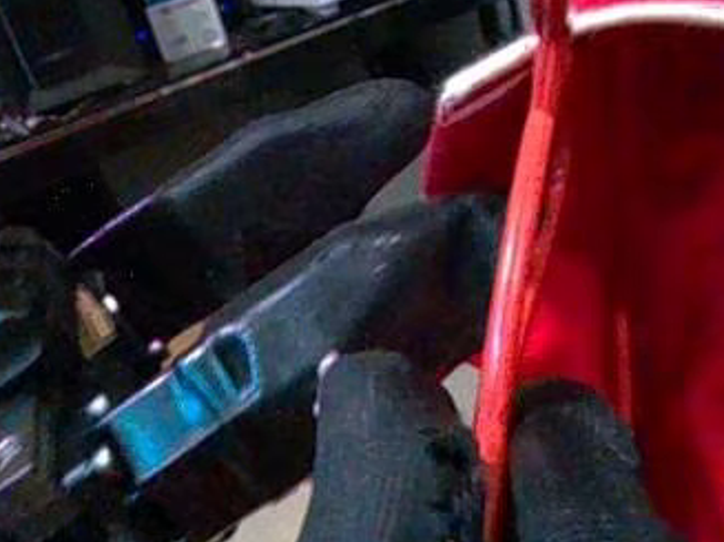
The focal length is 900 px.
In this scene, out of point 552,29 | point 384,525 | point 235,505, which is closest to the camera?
point 384,525

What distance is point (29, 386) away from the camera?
12.8 centimetres

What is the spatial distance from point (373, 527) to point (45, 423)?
0.074 metres

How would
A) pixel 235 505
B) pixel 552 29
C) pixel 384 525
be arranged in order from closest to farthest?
pixel 384 525
pixel 552 29
pixel 235 505

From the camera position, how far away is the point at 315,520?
0.068 meters

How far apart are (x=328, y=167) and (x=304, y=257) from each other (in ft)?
0.145

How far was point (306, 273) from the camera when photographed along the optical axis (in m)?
0.113

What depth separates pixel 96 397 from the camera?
0.133 m

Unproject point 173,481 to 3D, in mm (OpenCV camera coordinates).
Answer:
(-26, 29, 122)

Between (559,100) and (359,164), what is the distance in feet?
0.216

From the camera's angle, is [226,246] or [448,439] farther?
[226,246]

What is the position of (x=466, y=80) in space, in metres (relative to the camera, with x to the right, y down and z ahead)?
(0.012, -0.022, 0.105)

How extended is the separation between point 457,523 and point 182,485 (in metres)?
0.067

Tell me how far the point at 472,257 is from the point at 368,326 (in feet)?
0.055

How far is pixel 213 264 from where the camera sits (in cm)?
16.2

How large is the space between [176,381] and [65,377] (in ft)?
0.076

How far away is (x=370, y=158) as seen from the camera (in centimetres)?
15.8

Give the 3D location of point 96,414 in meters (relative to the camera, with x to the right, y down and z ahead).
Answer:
(-0.037, 0.020, 0.127)

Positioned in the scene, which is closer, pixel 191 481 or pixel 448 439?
pixel 448 439

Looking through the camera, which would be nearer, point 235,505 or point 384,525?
point 384,525

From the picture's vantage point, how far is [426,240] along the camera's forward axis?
0.366 feet

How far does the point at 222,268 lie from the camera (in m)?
0.162

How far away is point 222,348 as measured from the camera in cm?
11.6
